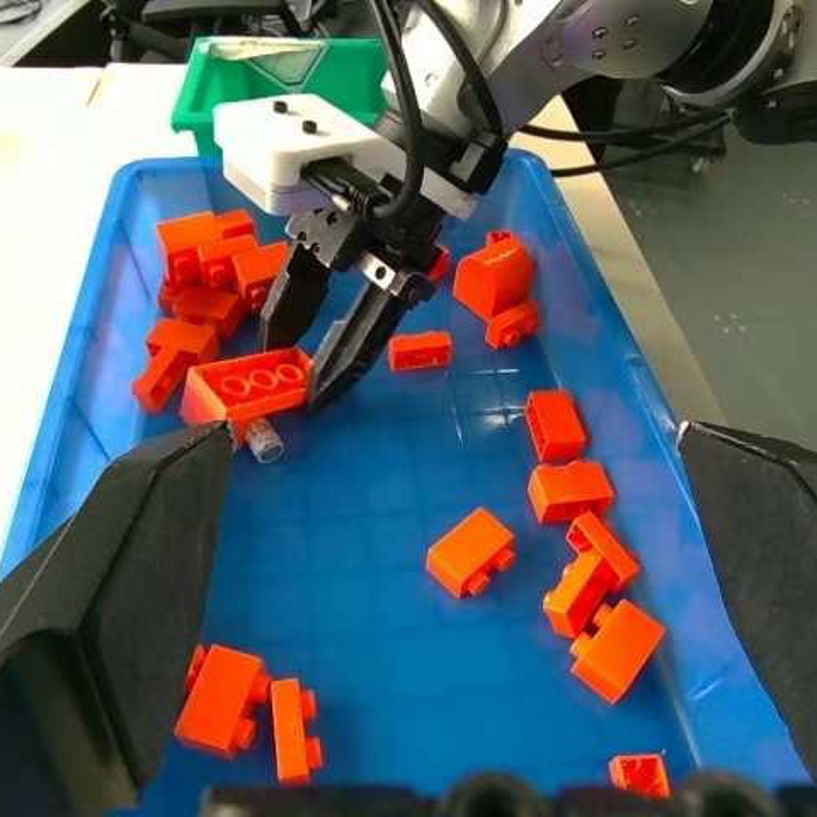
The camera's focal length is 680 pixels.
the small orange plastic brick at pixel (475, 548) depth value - 25.4 cm
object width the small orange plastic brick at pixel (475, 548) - 2.1 cm
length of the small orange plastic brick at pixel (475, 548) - 3.3 cm
